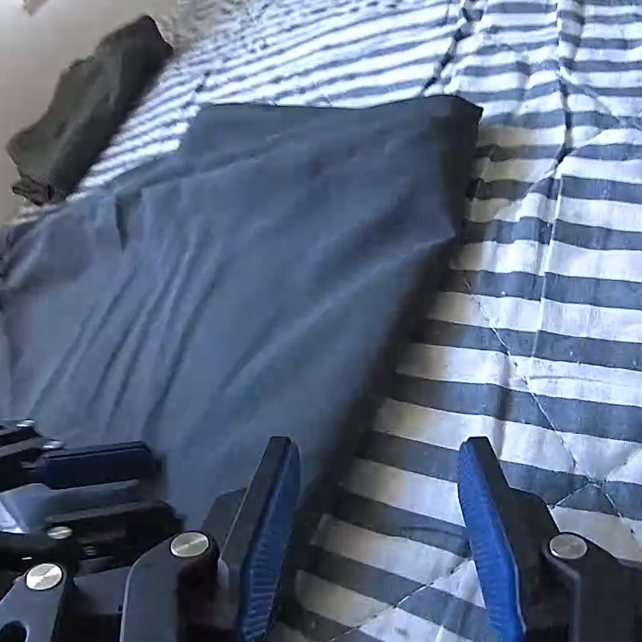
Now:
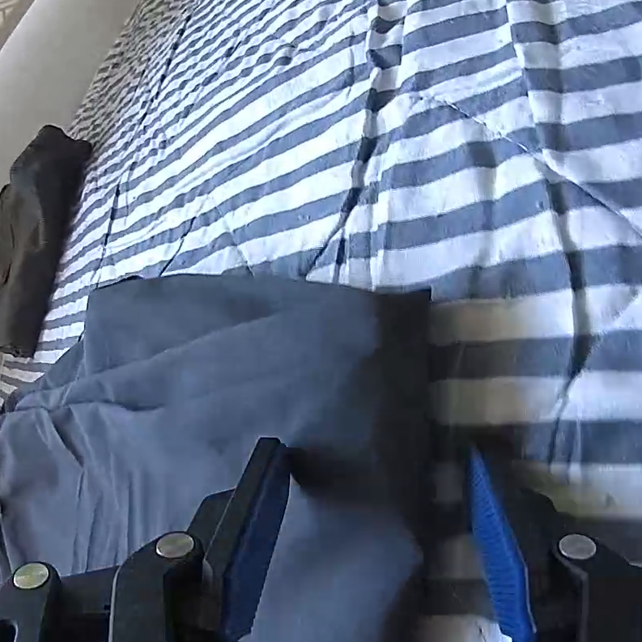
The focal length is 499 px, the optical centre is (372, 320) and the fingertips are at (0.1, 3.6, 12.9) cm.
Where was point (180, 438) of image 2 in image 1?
[268, 186]
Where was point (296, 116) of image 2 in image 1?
[396, 37]
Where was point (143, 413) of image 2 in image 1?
[241, 171]
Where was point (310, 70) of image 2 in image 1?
[413, 13]
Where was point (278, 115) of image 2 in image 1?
[381, 35]
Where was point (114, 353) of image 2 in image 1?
[212, 144]
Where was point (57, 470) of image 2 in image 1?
[90, 261]
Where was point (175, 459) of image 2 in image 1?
[250, 209]
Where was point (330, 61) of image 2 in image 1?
[430, 11]
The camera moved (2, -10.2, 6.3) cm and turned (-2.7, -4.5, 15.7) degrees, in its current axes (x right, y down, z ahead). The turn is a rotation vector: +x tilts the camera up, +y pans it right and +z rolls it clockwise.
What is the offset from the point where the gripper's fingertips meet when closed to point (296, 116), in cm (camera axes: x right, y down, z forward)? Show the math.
In image 1: (396, 37)
Lens distortion: too large to triangulate
Depth ≈ 21.3 cm
Right of the camera ≈ -3.5 cm
Down from the camera ≈ -9.4 cm
From the fingertips = (right, down, depth) − fingertips = (-3.5, -9.4, 21.3) − (0.1, 3.6, 12.9) = (-3.6, -13.0, 8.4) cm
Between the fingers? no
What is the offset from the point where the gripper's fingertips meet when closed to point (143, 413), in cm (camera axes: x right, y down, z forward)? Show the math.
In image 1: (241, 171)
Lens distortion: noticeable, but triangulation still works here
Without the rotation = (241, 171) rotated by (2.7, 4.5, -15.7) degrees = (242, 184)
Parallax in y = 184 − 413 = -229 px
Pixels from centre = 184 − 320 = -136 px
Depth = (focal length × move down − pixels from centre × move ahead) ÷ parallax = (499 × (-10.2) − (-136) × 6.3) ÷ (-229) = (-5089.8 − (-856.8)) ÷ (-229) = -4233 ÷ (-229) = 18.5 cm
Right of the camera ≈ -9.3 cm
Down from the camera ≈ 3.8 cm
From the fingertips = (right, down, depth) − fingertips = (-9.3, 3.8, 18.5) − (0.1, 3.6, 12.9) = (-9.4, 0.2, 5.6) cm
Between the fingers? no
